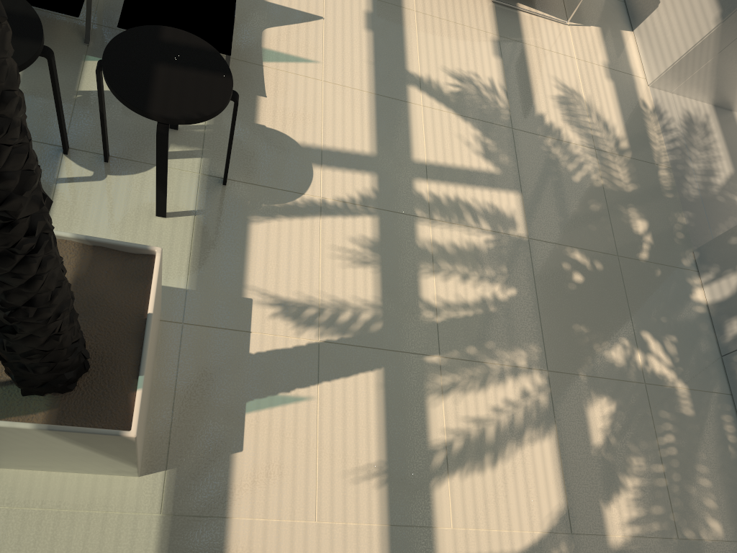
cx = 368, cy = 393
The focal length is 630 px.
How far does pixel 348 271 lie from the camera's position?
4.20 m

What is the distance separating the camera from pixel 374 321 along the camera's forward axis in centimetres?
411

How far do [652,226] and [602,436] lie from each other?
2.17 meters

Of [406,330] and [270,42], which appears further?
[270,42]

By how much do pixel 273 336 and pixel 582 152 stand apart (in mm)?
3408

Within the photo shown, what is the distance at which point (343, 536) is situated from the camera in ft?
11.4

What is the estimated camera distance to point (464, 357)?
13.8ft

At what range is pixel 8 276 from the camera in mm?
1924

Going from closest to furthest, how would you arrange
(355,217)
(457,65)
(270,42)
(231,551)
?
(231,551) → (355,217) → (270,42) → (457,65)

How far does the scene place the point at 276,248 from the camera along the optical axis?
410cm

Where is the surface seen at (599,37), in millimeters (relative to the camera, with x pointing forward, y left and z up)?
(6250, -2305, 3547)

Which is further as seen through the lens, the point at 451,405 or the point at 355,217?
the point at 355,217

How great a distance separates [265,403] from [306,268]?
3.32 feet

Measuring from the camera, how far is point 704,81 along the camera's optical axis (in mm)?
6123

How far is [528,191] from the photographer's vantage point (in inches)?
199

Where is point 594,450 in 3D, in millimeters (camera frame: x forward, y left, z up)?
(4247, -1532, -386)

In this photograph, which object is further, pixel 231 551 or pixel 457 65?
pixel 457 65

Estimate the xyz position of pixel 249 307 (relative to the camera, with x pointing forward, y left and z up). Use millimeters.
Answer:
(3871, 735, 527)

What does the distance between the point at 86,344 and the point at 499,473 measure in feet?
8.15

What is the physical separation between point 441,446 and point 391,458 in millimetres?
352

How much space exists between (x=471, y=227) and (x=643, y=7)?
3769mm

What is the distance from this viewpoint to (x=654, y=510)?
4.20 metres

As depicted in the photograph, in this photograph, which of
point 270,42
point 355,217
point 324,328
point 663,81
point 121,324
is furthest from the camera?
point 663,81
